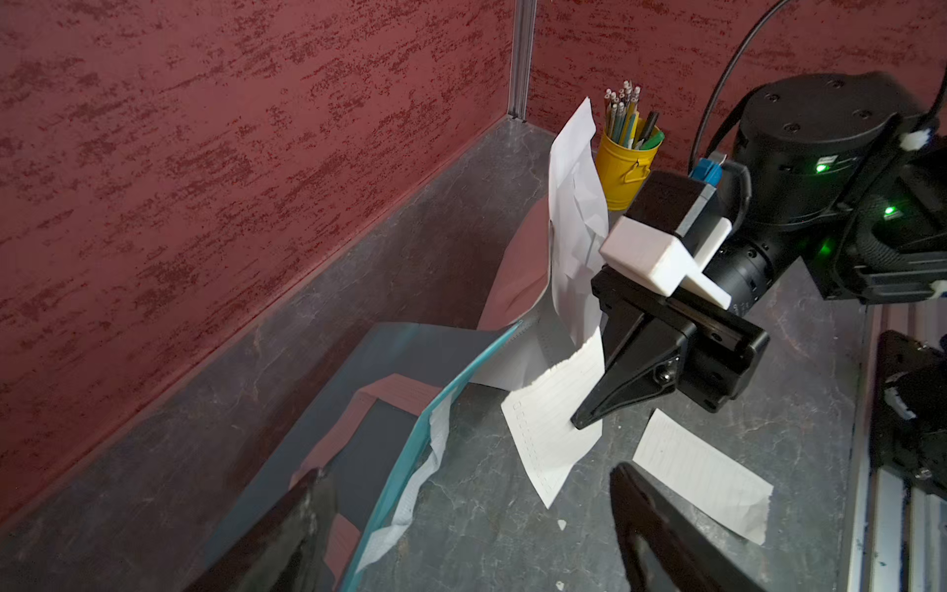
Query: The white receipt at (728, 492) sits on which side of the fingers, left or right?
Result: right
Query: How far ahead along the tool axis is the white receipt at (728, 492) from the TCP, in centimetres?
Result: 17.3 centimetres
